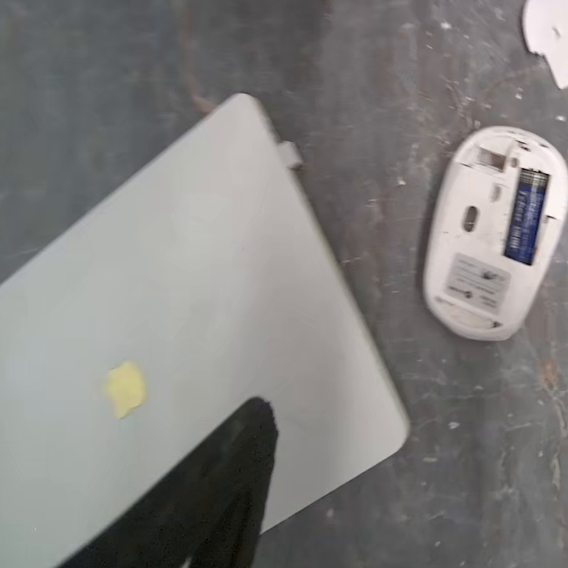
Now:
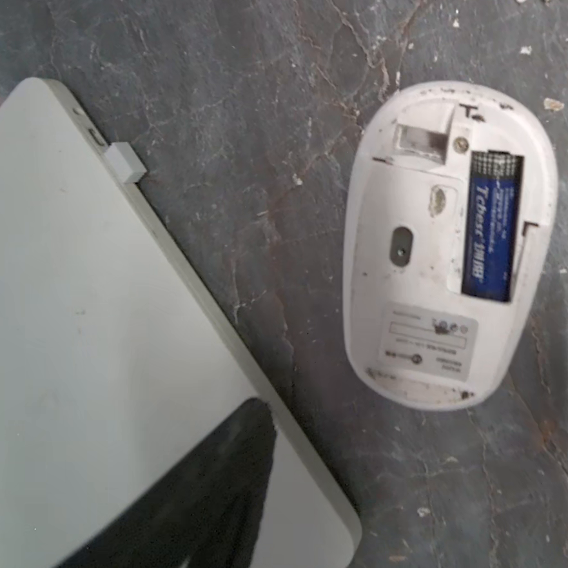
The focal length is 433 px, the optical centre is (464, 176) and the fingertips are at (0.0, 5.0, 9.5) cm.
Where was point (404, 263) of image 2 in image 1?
[470, 230]
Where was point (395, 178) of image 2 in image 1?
[472, 176]
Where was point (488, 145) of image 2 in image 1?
[530, 165]
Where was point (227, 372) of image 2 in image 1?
[334, 301]
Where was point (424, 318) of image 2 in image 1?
[477, 267]
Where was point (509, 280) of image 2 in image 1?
[533, 251]
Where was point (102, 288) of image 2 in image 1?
[259, 234]
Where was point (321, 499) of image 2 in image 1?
[386, 400]
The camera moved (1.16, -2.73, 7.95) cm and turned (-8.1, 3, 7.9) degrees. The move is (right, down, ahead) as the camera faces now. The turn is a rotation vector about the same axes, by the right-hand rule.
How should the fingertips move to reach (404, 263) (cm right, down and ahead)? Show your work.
Same point in image 1: (470, 230)
Lens distortion: small
With the camera's turn undone = (470, 230) rotated by (8.1, -3, -7.9) degrees = (451, 169)
Parallax in y = 169 − 263 = -94 px
Pixels from centre = 169 − 176 = -7 px
Depth = (focal length × move down − pixels from centre × move ahead) ÷ parallax = (433 × (-2.73) − (-7) × 7.95) ÷ (-94) = (-1182.09 − (-55.65)) ÷ (-94) = -1126.44 ÷ (-94) = 12.0 cm
Right of the camera ≈ -1.7 cm
Down from the camera ≈ 2.2 cm
Offset = (right, down, depth) − fingertips = (-1.7, 2.2, 12.0) − (0.0, 5.0, 9.5) = (-1.7, -2.8, 2.5) cm
If I closed now, would that point be between the fingertips? no
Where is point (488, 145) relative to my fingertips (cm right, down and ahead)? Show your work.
Same point in image 1: (530, 165)
Lens distortion: small
With the camera's turn undone = (530, 165) rotated by (8.1, -3, -7.9) degrees = (501, 96)
Parallax in y = 96 − 145 = -49 px
Pixels from centre = 96 − 176 = -80 px
Depth = (focal length × move down − pixels from centre × move ahead) ÷ parallax = (433 × (-2.73) − (-80) × 7.95) ÷ (-49) = (-1182.09 − (-636)) ÷ (-49) = -546.09 ÷ (-49) = 11.1 cm
Right of the camera = (x − centre x) × depth ÷ focal length = (488 − 464) × 11.1 ÷ 433 = 0.6 cm
Down from the camera = (y − centre y) × depth ÷ focal length = (145 − 176) × 11.1 ÷ 433 = -0.8 cm
Offset = (right, down, depth) − fingertips = (0.6, -0.8, 11.1) − (0.0, 5.0, 9.5) = (0.6, -5.8, 1.6) cm
If I closed now, would that point be between the fingertips? no
